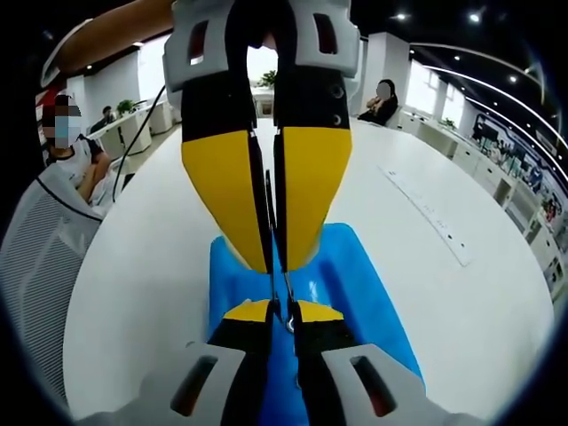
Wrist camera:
[request] Is the gap between the camera and the surface at x=393, y=153 smaller than 0.8 m? Answer yes or no.
[reply] Yes
[request] Is the gap between the camera and the surface at x=302, y=259 smaller than 0.1 m? Answer yes or no.
[reply] Yes
[request] Is the gap between the camera and the surface at x=314, y=329 smaller than 0.06 m? Answer yes or no.
[reply] No
[request] Is the gap between the camera and the surface at x=277, y=274 smaller than 0.4 m? Answer yes or no.
[reply] Yes
